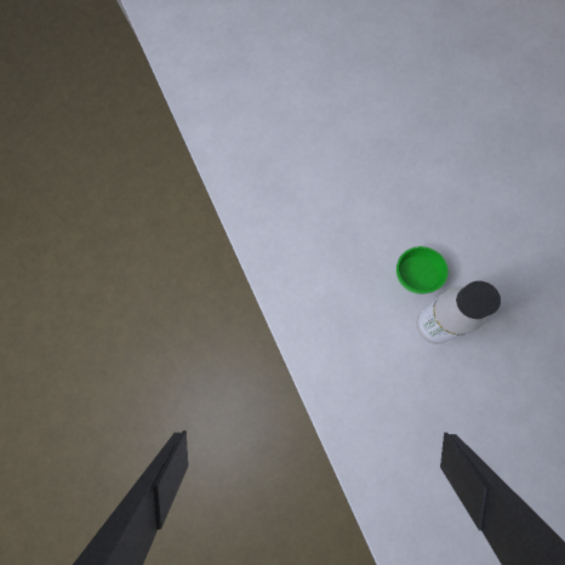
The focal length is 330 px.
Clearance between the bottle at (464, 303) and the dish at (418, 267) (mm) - 14 mm
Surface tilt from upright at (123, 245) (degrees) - 90 degrees
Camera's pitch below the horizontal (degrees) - 70 degrees
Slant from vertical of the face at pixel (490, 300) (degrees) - 90 degrees
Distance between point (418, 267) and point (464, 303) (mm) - 139 mm
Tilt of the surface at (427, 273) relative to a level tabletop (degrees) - 0 degrees
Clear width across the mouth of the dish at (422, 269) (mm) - 53 mm
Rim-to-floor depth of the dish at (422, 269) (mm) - 16 mm
